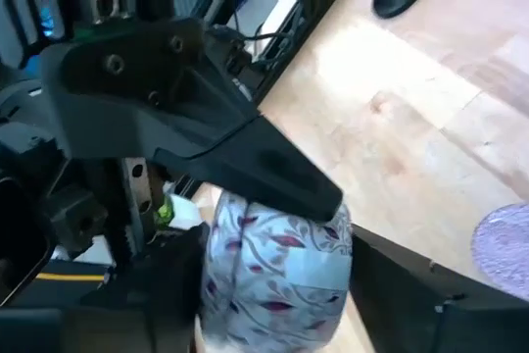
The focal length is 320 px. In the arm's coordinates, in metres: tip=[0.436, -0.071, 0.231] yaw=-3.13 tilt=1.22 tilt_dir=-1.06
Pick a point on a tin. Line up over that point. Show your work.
Tin: pixel (277, 270)
Going straight down, the gripper lands at: (517, 319)
Offset right in the picture: about 0.018 m (measured in the arm's xy plane; from this camera angle, the point appears left of the landing spot)
Offset up in the picture: about -0.019 m (measured in the arm's xy plane; from this camera angle, the point appears above the landing spot)
Picture right, in the arm's axes = (cos(yaw), sin(yaw)) = (cos(-3.13), sin(-3.13)) = (-1.000, -0.012)
Picture up, in the arm's axes = (-sin(yaw), cos(yaw)) = (0.012, -1.000)
Move = offset right * picture right + offset up * picture up = 0.018 * (-1.000, -0.012) + (-0.019) * (0.012, -1.000) = (-0.018, 0.019) m
Goal = tip + move = (0.436, -0.071) + (-0.018, 0.019) = (0.418, -0.052) m
Length of the move = sqrt((-0.018)^2 + 0.019^2) = 0.026 m
Lined up before the move (within 0.02 m)? 0.026 >= 0.02, so no
